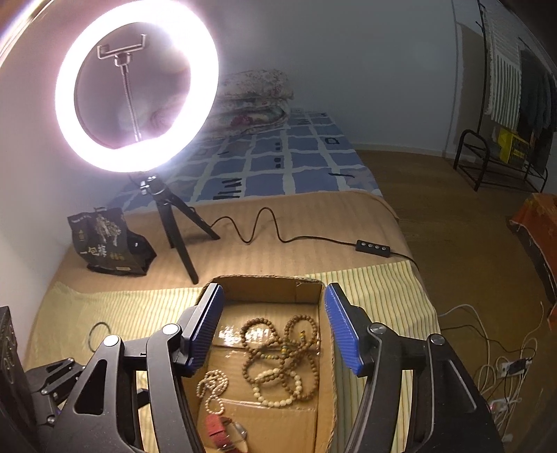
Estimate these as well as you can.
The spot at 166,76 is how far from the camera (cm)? 19.0 centimeters.
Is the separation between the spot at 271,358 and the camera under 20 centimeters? no
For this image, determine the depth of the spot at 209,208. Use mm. Depth: 533 millimeters.
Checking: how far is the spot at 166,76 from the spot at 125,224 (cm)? approx 27.7 centimeters
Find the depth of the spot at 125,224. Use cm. It's 33.9 centimeters away.
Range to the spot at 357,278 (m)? Roughly 0.334 meters.
